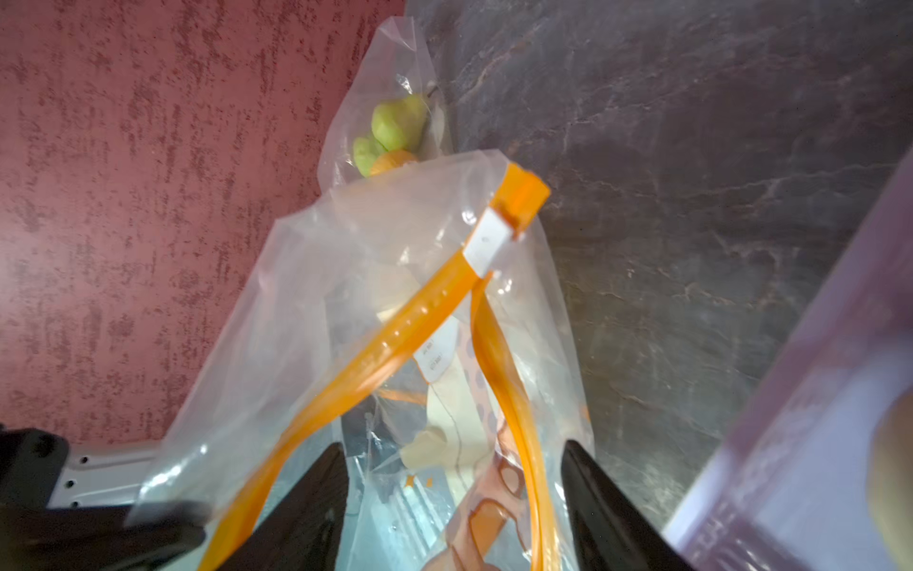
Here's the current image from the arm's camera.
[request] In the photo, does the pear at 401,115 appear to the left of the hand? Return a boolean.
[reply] True
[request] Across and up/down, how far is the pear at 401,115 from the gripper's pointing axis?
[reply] Move the gripper 7.1 cm to the left and 8.1 cm up.
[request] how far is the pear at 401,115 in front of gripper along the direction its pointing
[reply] Roughly 41.3 cm ahead of the tips.
